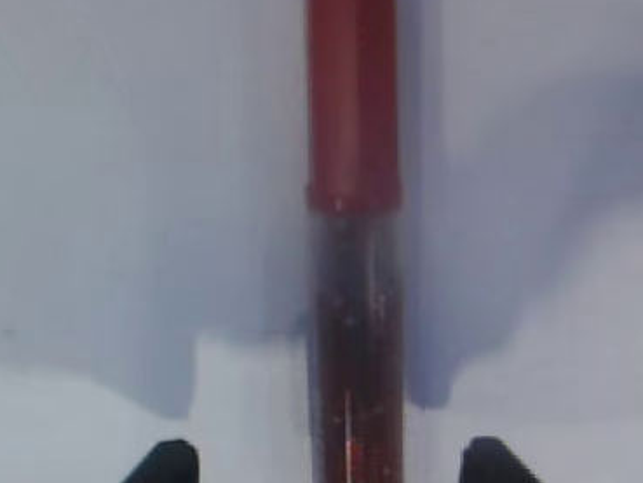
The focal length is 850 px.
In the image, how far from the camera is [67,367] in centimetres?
13.9

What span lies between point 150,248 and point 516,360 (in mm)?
62

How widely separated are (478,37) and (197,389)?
7.1 centimetres

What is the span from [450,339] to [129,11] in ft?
0.231

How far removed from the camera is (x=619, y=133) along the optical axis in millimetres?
130

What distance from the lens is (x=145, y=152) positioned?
12.9 cm

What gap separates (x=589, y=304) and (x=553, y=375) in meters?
0.014

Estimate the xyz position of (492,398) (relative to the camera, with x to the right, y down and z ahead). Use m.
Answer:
(0.029, 0.026, 0.144)

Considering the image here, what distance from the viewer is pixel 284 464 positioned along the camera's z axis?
0.147 m

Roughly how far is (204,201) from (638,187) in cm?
6.7

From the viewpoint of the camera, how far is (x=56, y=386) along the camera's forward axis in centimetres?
14.0

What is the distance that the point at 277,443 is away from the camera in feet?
0.477

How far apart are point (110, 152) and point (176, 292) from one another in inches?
0.95

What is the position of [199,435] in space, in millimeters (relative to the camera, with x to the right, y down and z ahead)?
(-21, 33, 144)

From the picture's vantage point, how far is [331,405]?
0.136 m

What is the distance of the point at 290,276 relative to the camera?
13.6 cm

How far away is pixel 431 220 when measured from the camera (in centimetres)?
13.4

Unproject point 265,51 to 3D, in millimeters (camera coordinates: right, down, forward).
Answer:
(-8, -27, 125)
